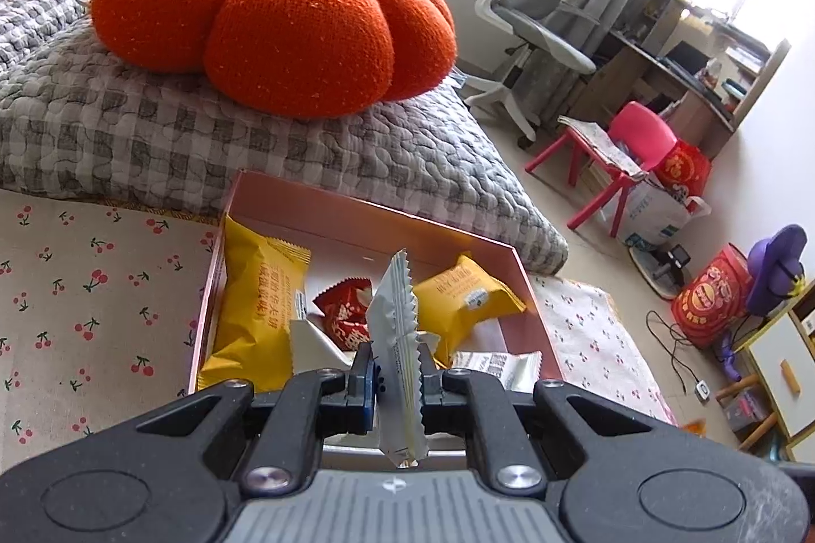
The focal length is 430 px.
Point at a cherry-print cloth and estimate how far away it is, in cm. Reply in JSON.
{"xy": [71, 306], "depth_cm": 20.6}
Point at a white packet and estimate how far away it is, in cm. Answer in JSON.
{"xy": [397, 324], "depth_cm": 11.5}
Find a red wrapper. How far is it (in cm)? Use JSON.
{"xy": [343, 303], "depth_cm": 26.2}
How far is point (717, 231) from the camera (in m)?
1.372
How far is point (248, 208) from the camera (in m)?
0.308
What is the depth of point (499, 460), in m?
0.065
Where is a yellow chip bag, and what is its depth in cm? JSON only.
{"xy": [264, 288], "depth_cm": 22.1}
